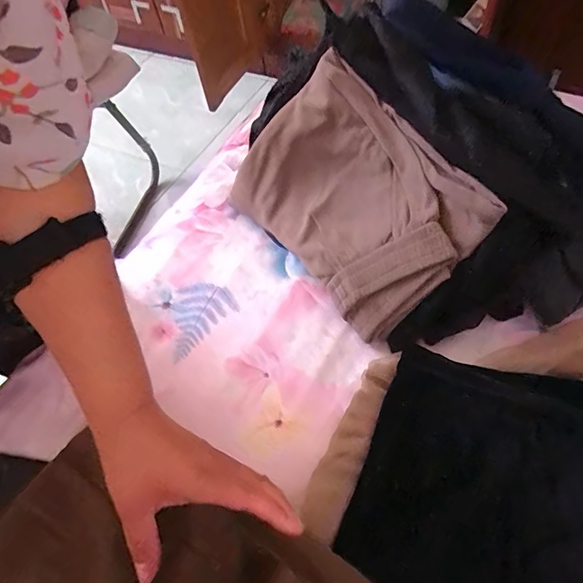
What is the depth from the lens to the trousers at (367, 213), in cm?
54.0
